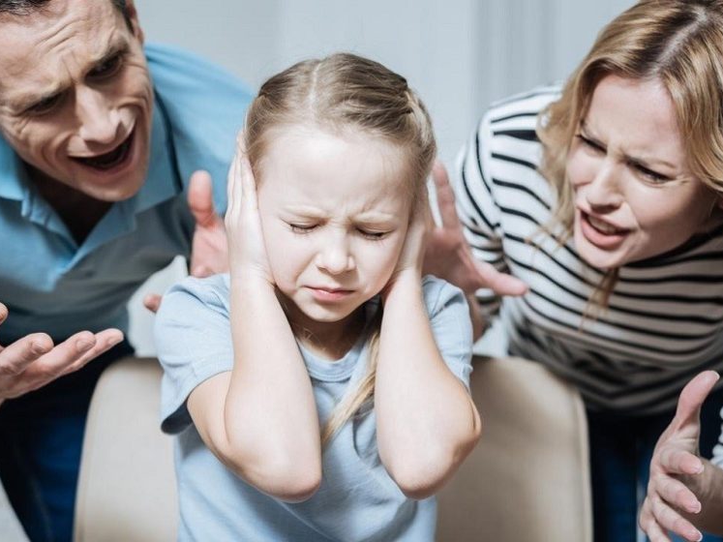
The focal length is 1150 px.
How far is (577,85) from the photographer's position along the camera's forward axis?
4.06 feet

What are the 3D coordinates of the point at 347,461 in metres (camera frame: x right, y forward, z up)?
(-0.01, 1.08, -0.18)

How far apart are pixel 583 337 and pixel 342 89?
57 cm

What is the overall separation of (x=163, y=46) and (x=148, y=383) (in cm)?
46

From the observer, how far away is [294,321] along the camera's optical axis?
112 centimetres

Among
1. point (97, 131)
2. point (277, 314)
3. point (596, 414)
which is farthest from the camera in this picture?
point (596, 414)

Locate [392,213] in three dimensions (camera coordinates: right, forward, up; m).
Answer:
(0.03, 1.03, 0.05)

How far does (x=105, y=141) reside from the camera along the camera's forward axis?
124 cm

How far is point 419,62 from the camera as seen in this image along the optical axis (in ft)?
7.15

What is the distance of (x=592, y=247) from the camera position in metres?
1.26

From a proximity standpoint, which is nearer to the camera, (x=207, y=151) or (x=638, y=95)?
(x=638, y=95)

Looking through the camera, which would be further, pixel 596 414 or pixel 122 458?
pixel 596 414

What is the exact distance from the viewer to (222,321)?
3.60ft

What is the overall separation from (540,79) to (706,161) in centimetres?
100

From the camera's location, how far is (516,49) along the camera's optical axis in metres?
2.15

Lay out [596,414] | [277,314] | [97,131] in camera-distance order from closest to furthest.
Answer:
[277,314] < [97,131] < [596,414]

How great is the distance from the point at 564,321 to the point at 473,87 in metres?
0.85

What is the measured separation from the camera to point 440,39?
2.18m

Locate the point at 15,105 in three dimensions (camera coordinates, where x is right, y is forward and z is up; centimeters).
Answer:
(-37, 122, 18)

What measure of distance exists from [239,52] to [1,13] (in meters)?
1.08

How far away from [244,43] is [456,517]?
4.08ft

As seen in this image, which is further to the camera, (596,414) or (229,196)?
(596,414)

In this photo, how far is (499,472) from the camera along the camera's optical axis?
4.28 ft
